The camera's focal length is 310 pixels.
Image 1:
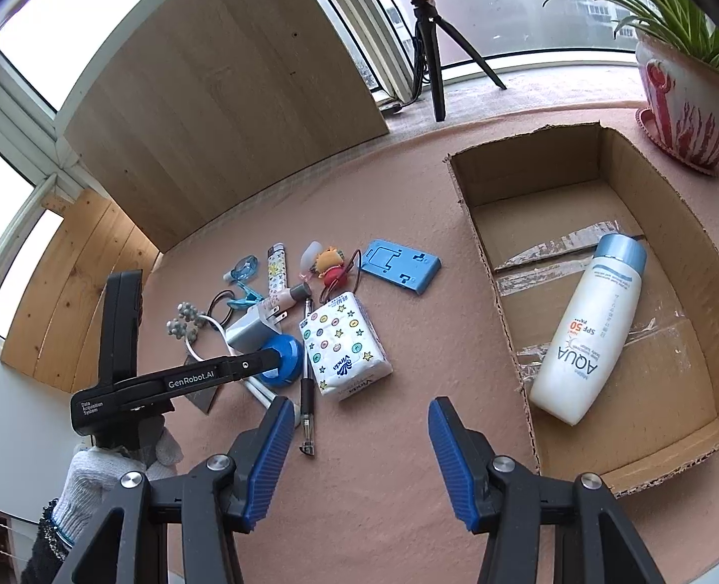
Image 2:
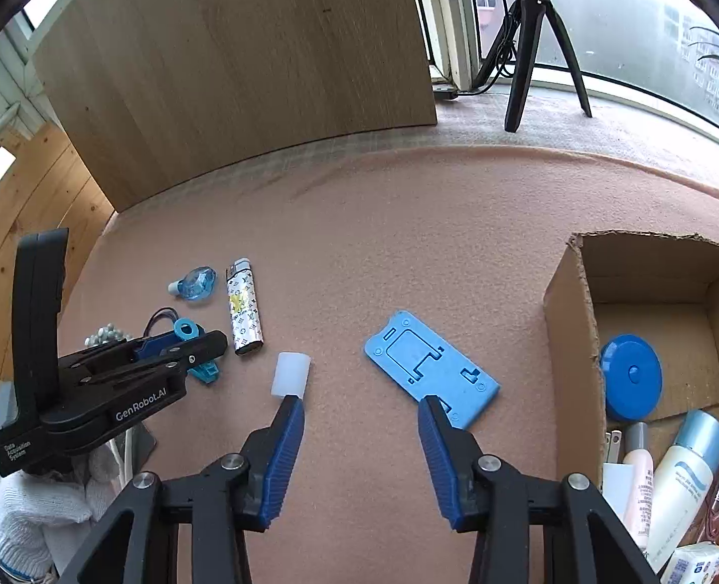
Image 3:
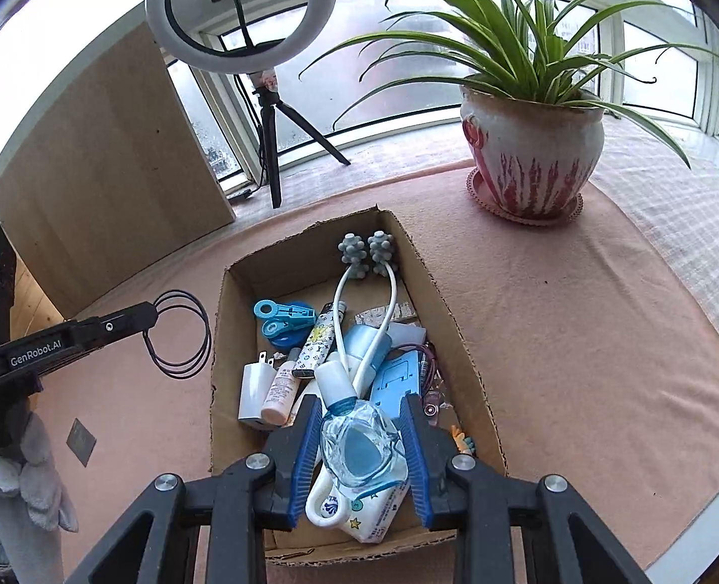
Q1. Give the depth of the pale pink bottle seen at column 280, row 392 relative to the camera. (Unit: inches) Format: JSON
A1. {"answer_in": 7.9}

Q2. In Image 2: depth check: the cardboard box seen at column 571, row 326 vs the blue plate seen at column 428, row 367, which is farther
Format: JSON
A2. {"answer": "blue plate"}

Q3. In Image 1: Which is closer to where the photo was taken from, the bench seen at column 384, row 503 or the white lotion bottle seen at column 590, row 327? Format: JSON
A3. {"answer": "white lotion bottle"}

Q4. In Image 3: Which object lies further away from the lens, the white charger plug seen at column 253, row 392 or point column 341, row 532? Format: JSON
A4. {"answer": "white charger plug seen at column 253, row 392"}

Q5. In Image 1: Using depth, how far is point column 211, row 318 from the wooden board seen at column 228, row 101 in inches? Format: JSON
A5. {"answer_in": 12.8}

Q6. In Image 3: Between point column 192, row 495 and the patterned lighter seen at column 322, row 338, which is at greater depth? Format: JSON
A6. {"answer": "patterned lighter seen at column 322, row 338"}

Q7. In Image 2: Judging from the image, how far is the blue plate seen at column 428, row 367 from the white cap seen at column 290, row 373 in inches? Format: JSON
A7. {"answer_in": 3.1}

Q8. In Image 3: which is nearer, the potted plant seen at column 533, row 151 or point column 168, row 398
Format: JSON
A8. {"answer": "potted plant seen at column 533, row 151"}

